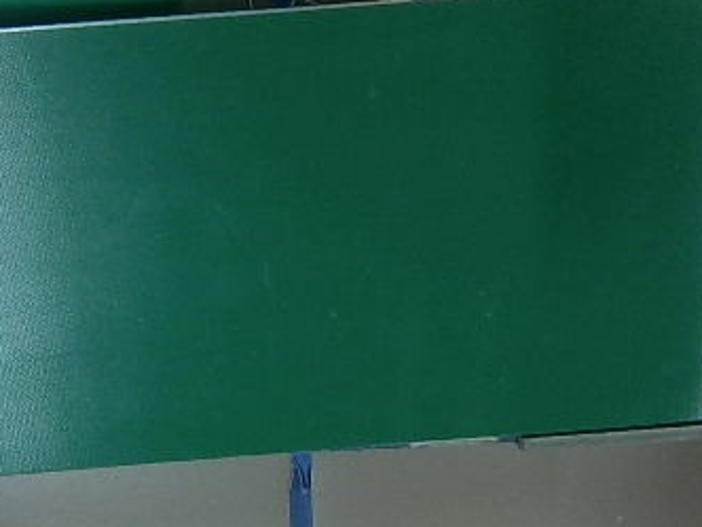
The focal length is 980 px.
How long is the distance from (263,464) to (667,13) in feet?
0.780

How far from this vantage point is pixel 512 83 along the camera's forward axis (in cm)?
32.0

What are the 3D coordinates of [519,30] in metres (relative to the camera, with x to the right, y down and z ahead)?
(0.052, -0.072, 0.316)

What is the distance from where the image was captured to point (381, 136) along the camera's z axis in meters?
0.321

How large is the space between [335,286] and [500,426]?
0.257 feet

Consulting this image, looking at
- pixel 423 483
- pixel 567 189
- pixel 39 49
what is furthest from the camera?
pixel 423 483

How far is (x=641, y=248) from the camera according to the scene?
1.105 ft

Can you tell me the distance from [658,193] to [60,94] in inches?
7.73

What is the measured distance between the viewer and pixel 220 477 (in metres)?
0.422

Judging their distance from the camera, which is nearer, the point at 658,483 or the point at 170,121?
the point at 170,121

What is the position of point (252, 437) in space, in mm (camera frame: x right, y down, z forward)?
(-35, 61, 342)

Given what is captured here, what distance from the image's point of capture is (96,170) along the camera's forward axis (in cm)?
31.7

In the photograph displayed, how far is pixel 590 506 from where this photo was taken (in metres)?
0.439

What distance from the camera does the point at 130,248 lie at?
0.324m

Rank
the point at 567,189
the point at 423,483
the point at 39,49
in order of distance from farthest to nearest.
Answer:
the point at 423,483, the point at 567,189, the point at 39,49

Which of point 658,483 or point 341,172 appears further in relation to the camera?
point 658,483

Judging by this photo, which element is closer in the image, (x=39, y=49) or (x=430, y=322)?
(x=39, y=49)

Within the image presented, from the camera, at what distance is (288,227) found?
1.070 feet

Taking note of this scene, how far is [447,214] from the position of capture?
0.329 m

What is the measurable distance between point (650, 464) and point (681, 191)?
0.505 ft

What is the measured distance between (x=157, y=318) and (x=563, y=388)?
14.3 centimetres

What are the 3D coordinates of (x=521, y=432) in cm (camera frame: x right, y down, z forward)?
(6.1, 6.0, 34.9)

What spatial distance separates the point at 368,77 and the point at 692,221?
0.119m
